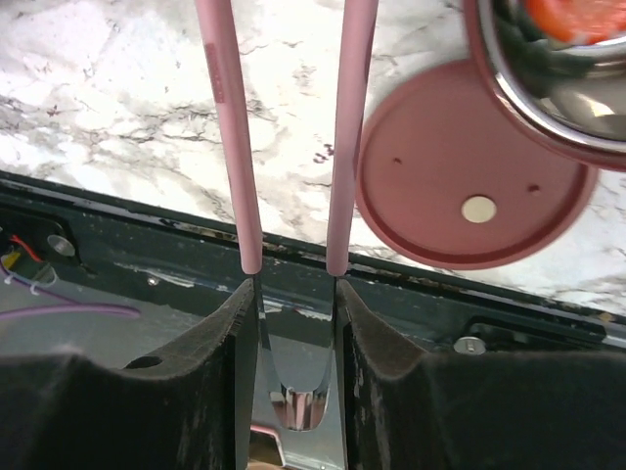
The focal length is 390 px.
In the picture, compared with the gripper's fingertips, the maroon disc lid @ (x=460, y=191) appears higher.
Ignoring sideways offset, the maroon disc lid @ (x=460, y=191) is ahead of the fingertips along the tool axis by 4.2 inches.
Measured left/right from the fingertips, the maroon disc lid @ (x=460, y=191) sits 4.0 inches right.
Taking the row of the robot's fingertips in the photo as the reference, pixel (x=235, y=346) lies below it.
